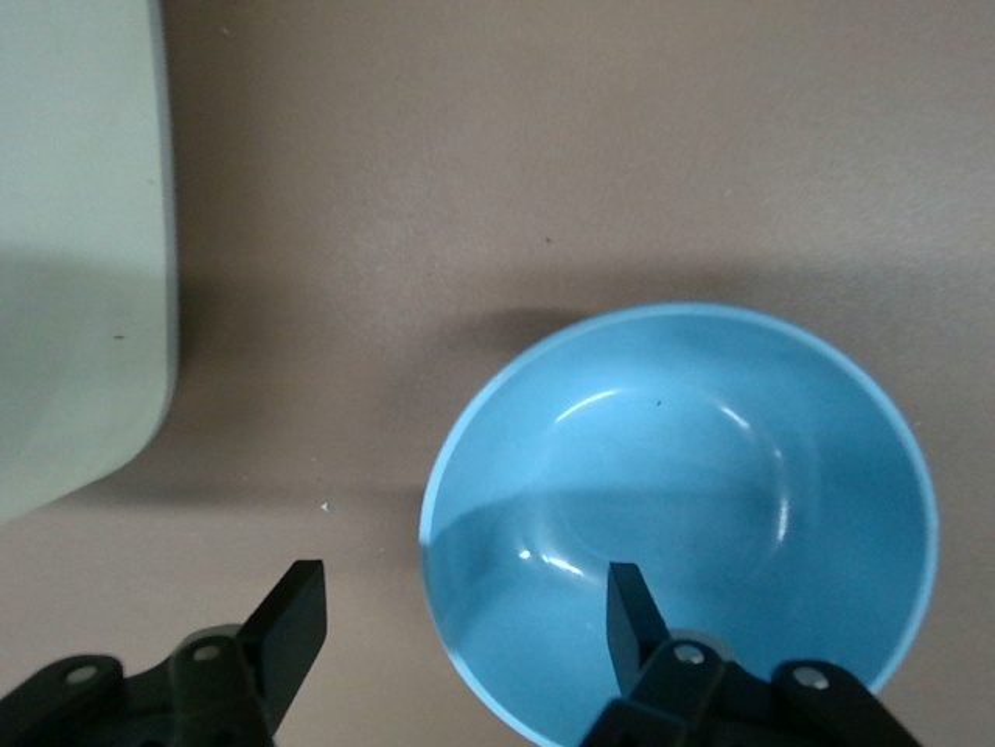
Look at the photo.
How far do the fingertips need to slide left or right to match up with the blue bowl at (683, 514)? Measure in millimetres. Digits only. Use signs: + is right.
72
up or down in the cam view to aim at the blue bowl
up
how far in front of the tool tip is the blue bowl, along the approach
Measure in millimetres. Digits only.
43
